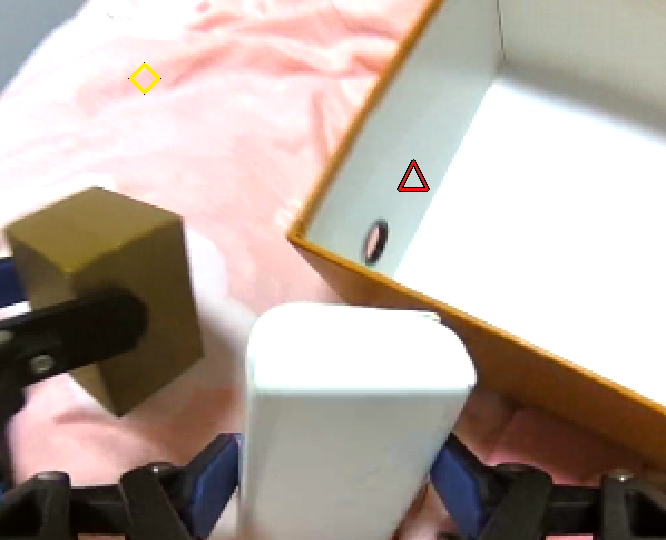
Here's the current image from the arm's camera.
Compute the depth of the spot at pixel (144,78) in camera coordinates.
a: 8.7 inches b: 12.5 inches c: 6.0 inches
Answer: b
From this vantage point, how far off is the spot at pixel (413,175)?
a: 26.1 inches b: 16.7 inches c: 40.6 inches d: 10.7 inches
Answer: d
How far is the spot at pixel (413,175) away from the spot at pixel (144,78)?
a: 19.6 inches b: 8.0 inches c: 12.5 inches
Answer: b
